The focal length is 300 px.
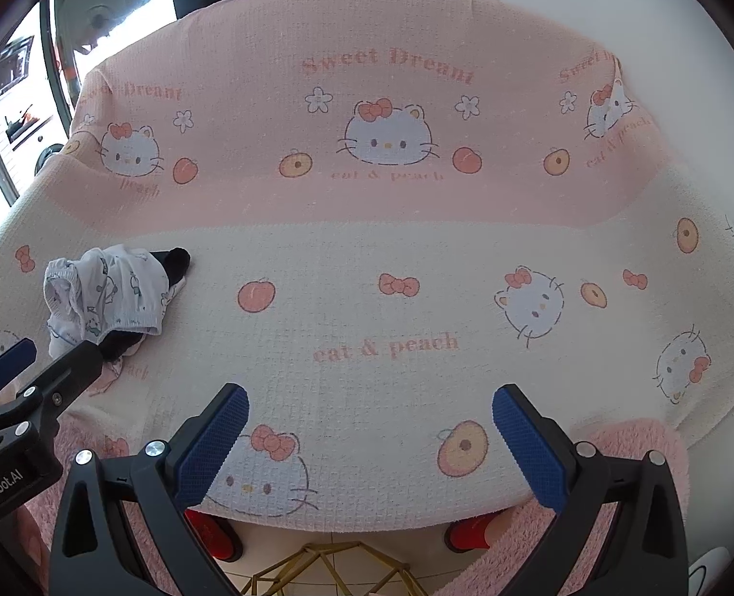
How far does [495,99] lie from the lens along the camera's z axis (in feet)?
1.586

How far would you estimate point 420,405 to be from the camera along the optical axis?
11.10 inches

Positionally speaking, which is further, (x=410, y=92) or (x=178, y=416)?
(x=410, y=92)

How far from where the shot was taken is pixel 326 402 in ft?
0.944

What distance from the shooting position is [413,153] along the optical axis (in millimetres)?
567

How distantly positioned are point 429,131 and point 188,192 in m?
0.522

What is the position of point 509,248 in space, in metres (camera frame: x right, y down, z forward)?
(0.224, -0.080, 0.426)

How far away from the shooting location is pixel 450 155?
568 mm

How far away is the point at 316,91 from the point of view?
18.50 inches

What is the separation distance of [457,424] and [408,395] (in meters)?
0.059

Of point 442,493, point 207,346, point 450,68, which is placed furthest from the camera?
point 450,68

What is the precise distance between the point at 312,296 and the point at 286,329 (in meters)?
0.056

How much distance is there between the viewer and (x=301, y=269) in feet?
1.313

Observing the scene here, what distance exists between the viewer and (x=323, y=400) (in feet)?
0.949

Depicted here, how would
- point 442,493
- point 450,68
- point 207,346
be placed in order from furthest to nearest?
point 450,68 > point 207,346 > point 442,493

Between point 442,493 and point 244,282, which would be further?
point 244,282

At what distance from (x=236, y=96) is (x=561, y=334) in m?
0.694

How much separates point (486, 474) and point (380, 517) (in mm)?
109

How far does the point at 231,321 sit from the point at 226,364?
0.060m

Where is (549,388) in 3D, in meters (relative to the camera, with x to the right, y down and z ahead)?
(0.211, 0.102, 0.285)

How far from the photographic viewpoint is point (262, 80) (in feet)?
1.436

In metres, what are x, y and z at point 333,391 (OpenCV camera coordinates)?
(-0.034, 0.097, 0.294)

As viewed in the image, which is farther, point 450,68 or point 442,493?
point 450,68
